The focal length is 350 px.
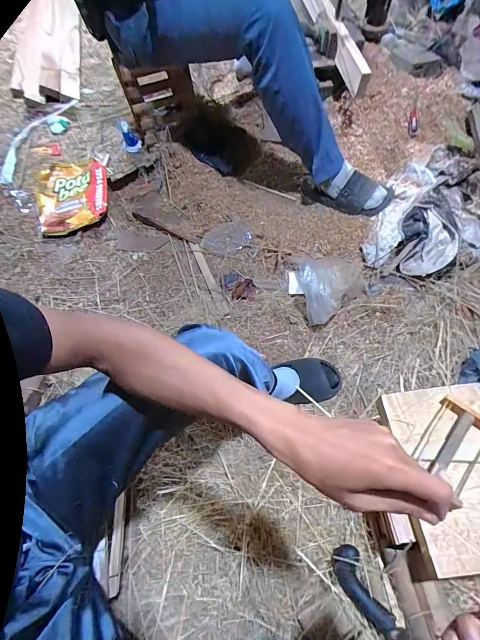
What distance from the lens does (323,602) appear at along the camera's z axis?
64.9cm

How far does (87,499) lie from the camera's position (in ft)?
1.493

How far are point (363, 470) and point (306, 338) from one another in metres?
0.658

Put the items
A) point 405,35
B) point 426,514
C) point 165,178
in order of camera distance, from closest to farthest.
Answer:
point 426,514
point 165,178
point 405,35

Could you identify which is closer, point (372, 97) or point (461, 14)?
point (372, 97)

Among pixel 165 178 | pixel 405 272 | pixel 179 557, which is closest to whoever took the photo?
pixel 179 557

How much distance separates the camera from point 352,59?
1050 millimetres

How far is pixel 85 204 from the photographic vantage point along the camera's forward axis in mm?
1028

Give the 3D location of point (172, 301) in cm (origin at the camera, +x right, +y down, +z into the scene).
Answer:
(-19.0, -5.3, 96.6)

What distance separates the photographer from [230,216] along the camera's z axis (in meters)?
1.046

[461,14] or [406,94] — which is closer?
[406,94]

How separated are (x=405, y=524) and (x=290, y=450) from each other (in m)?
0.453

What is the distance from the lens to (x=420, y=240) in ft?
3.047

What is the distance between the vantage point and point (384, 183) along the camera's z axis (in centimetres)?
106.3

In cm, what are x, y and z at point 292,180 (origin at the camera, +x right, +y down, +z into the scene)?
(16.9, -45.0, 112.0)

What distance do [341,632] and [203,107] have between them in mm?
1374

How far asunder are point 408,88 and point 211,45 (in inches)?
27.85

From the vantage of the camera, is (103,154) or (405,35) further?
(405,35)

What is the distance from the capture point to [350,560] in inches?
25.28

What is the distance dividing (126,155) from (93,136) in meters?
0.149

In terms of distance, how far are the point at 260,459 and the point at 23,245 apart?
880 millimetres

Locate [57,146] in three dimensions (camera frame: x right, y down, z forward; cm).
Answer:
(-60.0, -57.3, 113.8)

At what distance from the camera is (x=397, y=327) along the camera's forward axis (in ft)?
2.923
